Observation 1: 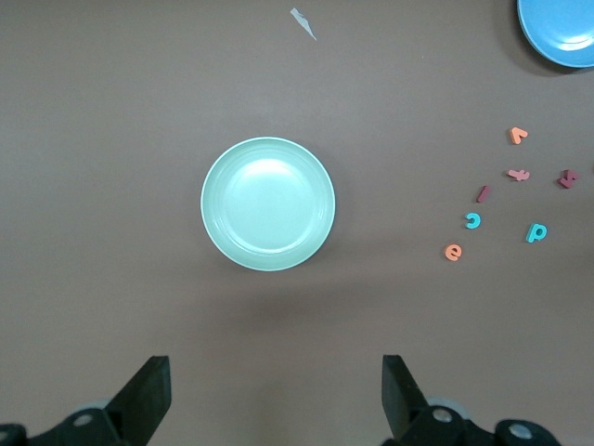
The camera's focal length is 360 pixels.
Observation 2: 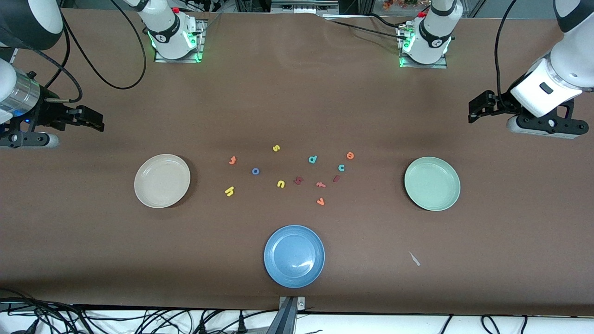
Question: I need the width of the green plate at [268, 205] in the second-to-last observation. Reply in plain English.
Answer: The green plate at [268, 205] in the second-to-last observation is approximately 19.8 cm in width.

